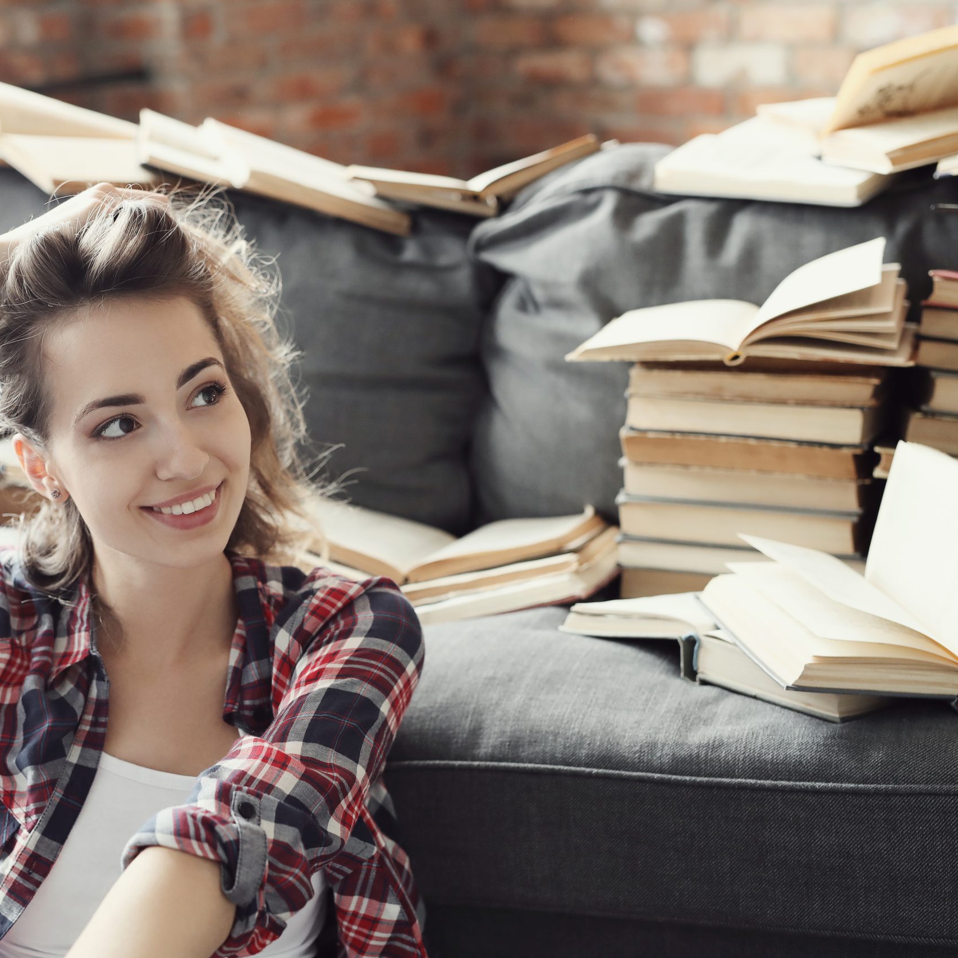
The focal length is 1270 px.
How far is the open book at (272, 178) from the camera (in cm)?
166.3
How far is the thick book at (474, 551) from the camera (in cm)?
149.9
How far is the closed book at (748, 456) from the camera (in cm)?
134.3
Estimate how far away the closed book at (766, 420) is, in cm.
132.8
